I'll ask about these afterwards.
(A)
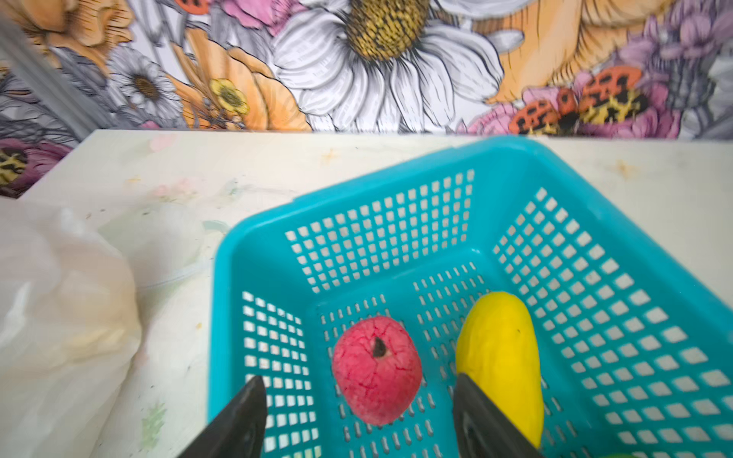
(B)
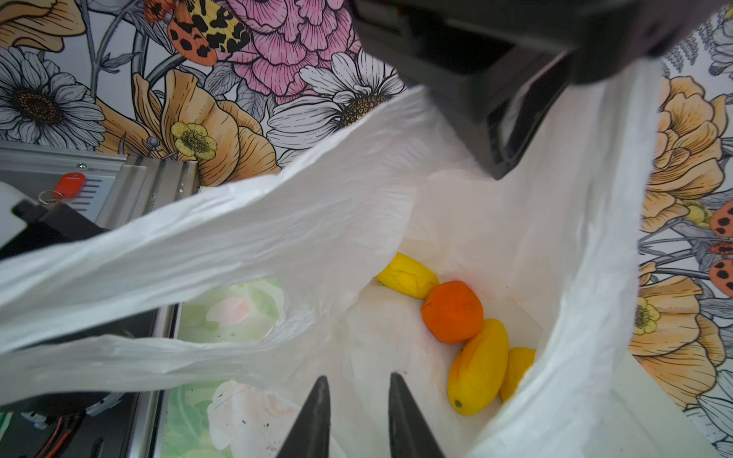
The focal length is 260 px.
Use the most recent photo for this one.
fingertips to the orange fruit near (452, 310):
262 mm.
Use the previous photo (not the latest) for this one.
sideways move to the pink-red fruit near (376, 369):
13 mm right.
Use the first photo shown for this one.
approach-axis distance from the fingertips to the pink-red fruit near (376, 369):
53 mm.
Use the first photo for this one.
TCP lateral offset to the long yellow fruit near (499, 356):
96 mm right.
